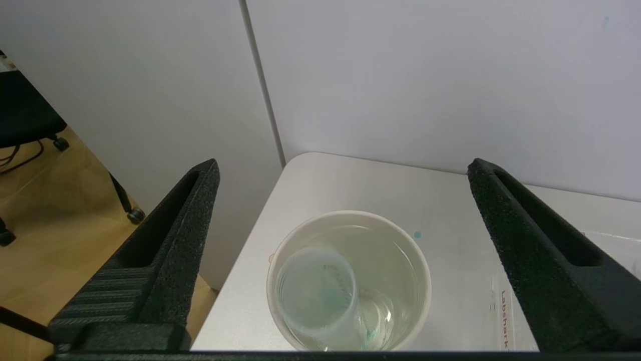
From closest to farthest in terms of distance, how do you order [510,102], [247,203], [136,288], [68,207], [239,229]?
[136,288], [510,102], [247,203], [239,229], [68,207]

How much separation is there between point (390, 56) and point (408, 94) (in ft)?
0.12

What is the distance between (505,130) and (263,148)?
9.88 inches

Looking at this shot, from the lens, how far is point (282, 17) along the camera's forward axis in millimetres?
250

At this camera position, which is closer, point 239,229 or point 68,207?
point 239,229

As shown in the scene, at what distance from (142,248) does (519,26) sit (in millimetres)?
238

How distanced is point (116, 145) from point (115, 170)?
0.13 meters

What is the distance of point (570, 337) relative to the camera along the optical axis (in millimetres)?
69

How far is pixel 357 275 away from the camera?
0.17 meters

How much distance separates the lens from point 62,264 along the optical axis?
1.32 meters

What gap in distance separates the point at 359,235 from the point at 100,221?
1.63 metres

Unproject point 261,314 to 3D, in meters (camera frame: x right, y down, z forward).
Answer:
(-0.043, 0.104, 0.246)

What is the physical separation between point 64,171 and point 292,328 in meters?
2.08

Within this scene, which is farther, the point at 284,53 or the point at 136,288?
the point at 284,53

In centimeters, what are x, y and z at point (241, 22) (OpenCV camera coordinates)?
(-6.3, -12.9, 26.6)

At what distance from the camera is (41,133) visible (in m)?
1.09

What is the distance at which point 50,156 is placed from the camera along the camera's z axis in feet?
6.01

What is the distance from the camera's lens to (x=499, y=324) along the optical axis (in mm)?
220

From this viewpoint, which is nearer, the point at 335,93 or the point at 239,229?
the point at 335,93

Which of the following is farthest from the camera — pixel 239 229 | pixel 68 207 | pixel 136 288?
pixel 68 207

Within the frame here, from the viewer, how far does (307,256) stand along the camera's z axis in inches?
6.89

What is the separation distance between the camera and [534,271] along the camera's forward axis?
8.2 cm

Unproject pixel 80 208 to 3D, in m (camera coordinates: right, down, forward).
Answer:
(-1.133, 0.147, 1.531)
